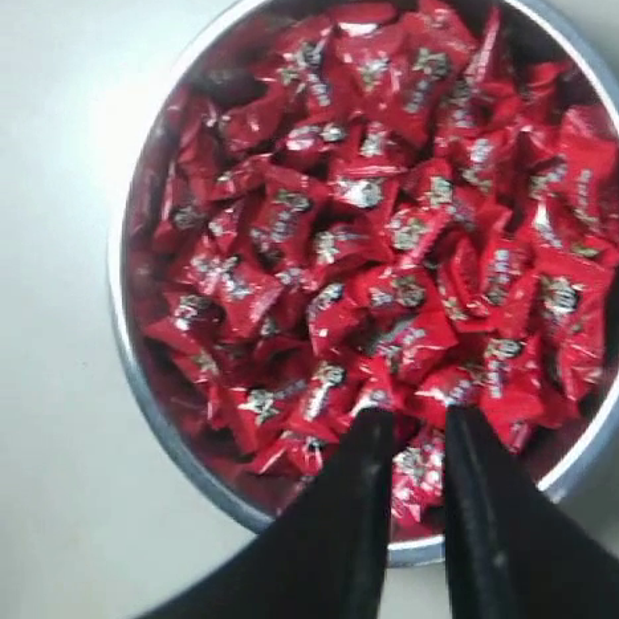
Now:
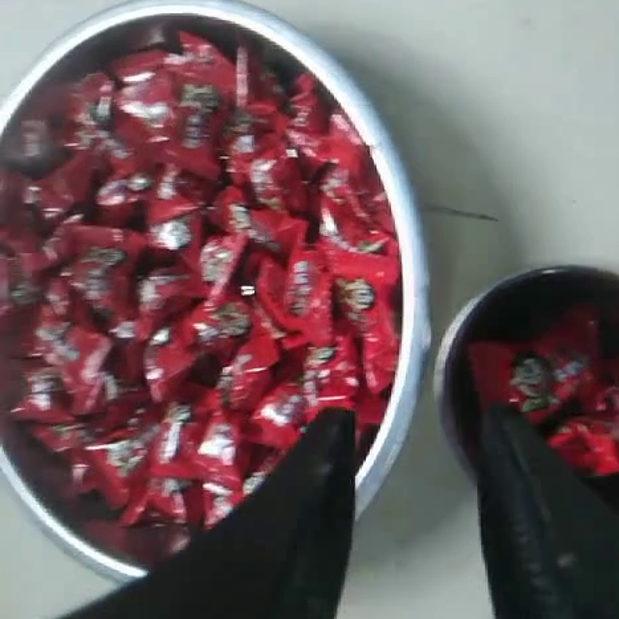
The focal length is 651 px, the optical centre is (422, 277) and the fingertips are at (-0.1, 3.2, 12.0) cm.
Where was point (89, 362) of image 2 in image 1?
[254, 302]
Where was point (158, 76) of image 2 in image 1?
[385, 32]
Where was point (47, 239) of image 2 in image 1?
[229, 170]
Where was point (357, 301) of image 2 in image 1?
[557, 302]
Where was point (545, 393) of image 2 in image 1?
out of view
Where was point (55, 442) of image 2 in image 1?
[194, 372]
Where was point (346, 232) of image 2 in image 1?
[560, 231]
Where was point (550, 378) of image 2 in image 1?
out of view
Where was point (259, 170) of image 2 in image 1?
[481, 149]
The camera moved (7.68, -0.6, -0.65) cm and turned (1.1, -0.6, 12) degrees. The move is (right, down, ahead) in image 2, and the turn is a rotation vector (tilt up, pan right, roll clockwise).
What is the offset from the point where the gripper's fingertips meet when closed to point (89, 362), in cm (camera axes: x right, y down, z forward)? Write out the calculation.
Same point in image 1: (254, 302)
Lens distortion: small
Corrected for the turn = (254, 302) rotated by (-1.1, 0.6, -12) degrees = (271, 348)
Parallax in x = 271 - 89 = 182 px
Pixels from centre = 271 - 422 = -151 px
Depth = (focal length · move right - pixels from centre · move ahead) / parallax = (651 · 7.68 - (-151) · (-0.65)) / 182 = (4999.68 - 98.15) / 182 = 4901.53 / 182 = 26.9 cm
Right of the camera ≈ -13.6 cm
Down from the camera ≈ 3.4 cm
From the fingertips = (right, down, depth) - fingertips = (-13.6, 3.4, 26.9) - (-0.1, 3.2, 12.0) = (-13.5, 0.2, 14.9) cm
If I closed now, would that point be between the fingertips? no
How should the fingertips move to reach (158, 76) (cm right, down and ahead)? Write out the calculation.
Same point in image 1: (385, 32)
Lens distortion: small
Corrected for the turn = (385, 32) rotated by (-1.1, 0.6, -12) degrees = (344, 58)
Parallax in x = 344 - 158 = 186 px
Pixels from centre = 344 - 422 = -78 px
Depth = (focal length · move right - pixels from centre · move ahead) / parallax = (651 · 7.68 - (-78) · (-0.65)) / 186 = (4999.68 - 50.7) / 186 = 4948.98 / 186 = 26.6 cm
Right of the camera ≈ -10.6 cm
Down from the camera ≈ -8.1 cm
From the fingertips = (right, down, depth) - fingertips = (-10.6, -8.1, 26.6) - (-0.1, 3.2, 12.0) = (-10.5, -11.3, 14.6) cm
If I closed now, would that point be between the fingertips? no
